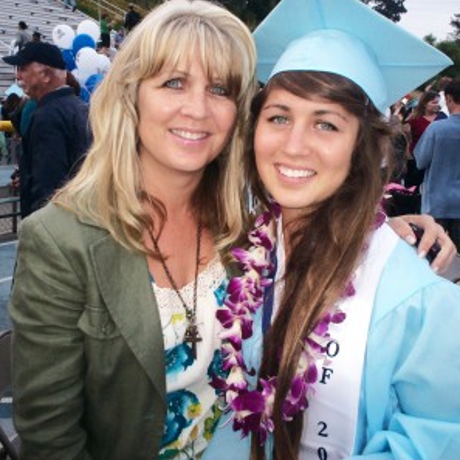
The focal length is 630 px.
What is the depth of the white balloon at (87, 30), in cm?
845.3
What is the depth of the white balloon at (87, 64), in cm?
719.9
